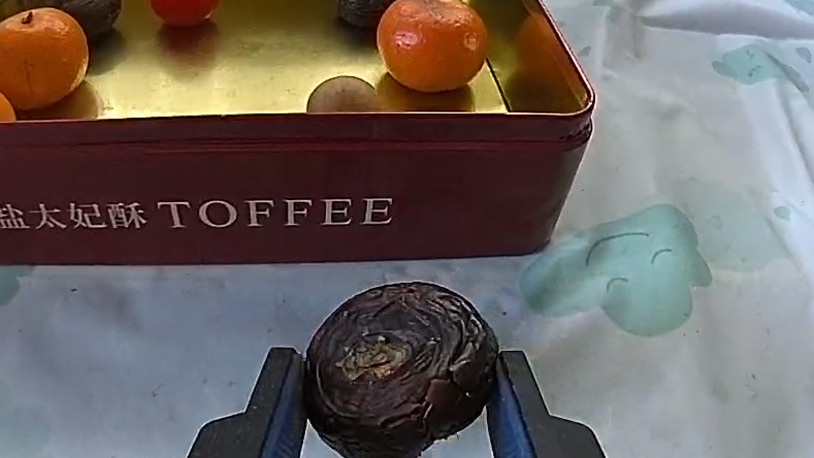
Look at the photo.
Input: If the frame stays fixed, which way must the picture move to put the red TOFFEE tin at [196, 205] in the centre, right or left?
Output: right
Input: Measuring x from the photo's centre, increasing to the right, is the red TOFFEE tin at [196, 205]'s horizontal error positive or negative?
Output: negative
